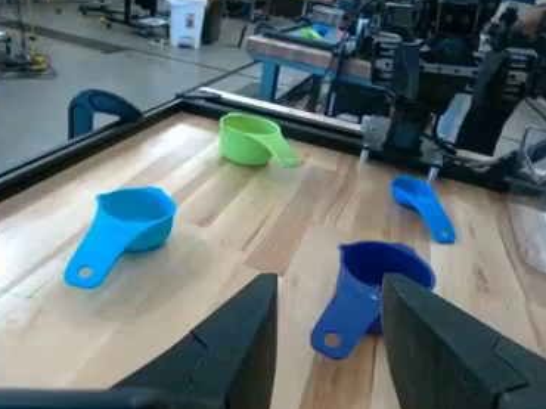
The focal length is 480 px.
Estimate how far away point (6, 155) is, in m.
2.411
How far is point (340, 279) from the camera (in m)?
0.353
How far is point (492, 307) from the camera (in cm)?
43.8
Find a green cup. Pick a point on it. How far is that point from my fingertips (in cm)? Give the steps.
Where the fingertips would meet: at (336, 297), depth ≈ 11.0 cm
Green cup: at (254, 143), depth ≈ 61.4 cm
Ahead = object depth − fingertip depth = 61.4 − 11.0 = 50.4 cm
Right of the fingertips ≈ -5.8 cm
Down from the fingertips ≈ -10.8 cm
Straight-line distance = √(ahead² + right² + down²) = √(50.4² + (-5.8)² + (-10.8)²) = 51.9 cm
